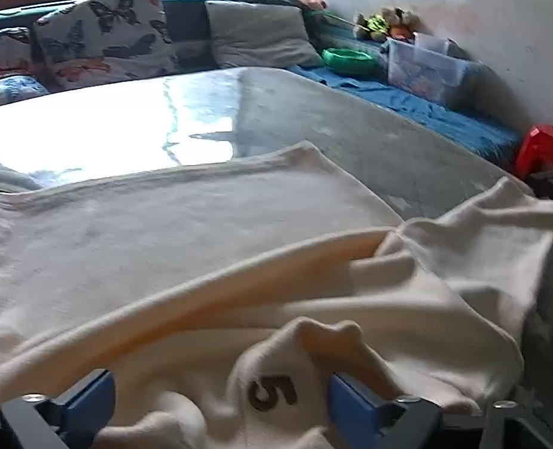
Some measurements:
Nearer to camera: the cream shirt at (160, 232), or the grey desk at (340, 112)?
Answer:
the cream shirt
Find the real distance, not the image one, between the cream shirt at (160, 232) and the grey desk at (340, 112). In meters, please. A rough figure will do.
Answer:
0.37 meters
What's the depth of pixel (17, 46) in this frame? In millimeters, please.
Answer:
1527 millimeters
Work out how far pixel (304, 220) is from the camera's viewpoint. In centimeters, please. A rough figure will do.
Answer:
32 centimeters
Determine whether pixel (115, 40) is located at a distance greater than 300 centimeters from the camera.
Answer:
no
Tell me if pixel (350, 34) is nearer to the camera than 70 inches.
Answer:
no
